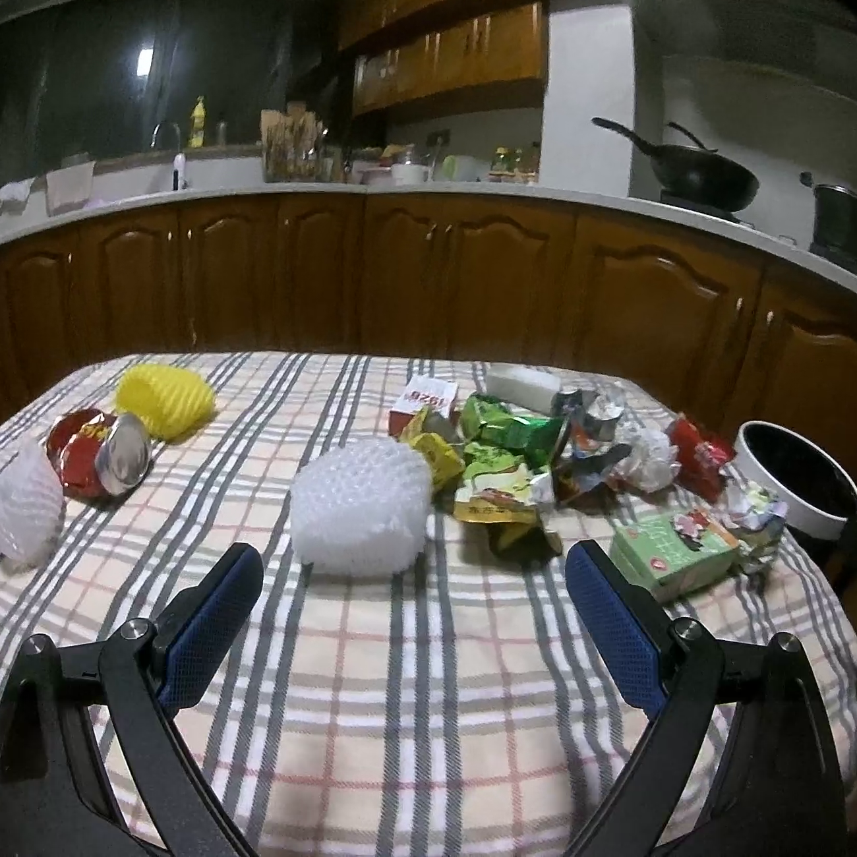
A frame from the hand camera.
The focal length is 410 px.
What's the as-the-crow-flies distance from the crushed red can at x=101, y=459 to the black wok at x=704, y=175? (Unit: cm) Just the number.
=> 121
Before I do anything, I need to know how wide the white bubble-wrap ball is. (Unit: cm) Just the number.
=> 8
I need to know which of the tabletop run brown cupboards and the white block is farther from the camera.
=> tabletop run brown cupboards
